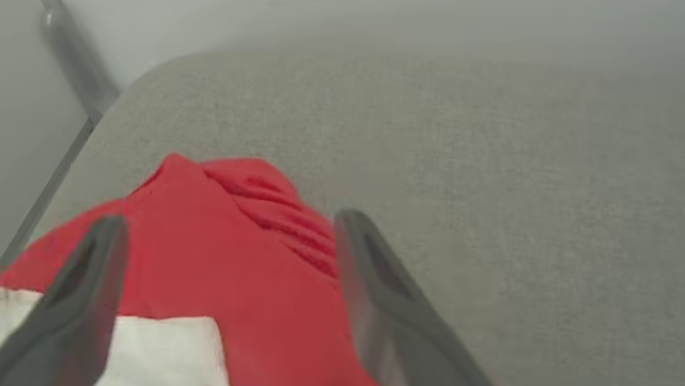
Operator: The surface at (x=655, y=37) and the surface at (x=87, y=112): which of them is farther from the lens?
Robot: surface at (x=87, y=112)
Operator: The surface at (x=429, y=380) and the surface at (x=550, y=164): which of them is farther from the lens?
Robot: surface at (x=550, y=164)
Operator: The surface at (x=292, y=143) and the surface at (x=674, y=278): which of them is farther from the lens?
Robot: surface at (x=292, y=143)
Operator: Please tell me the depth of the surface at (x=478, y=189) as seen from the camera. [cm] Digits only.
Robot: 30.0
